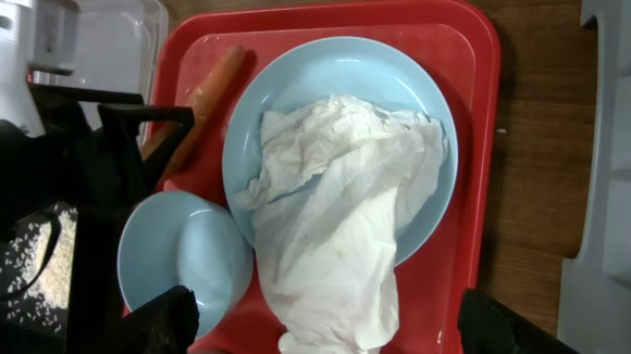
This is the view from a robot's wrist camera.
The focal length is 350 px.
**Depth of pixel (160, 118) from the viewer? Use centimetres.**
24.6 cm.

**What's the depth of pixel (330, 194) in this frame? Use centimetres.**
25.0 cm.

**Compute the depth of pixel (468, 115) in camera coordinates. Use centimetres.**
24.7 cm.

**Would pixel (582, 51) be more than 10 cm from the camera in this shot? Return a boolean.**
True

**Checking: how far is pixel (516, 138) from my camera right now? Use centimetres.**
23.8 cm.

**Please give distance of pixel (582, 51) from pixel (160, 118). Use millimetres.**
288 mm.

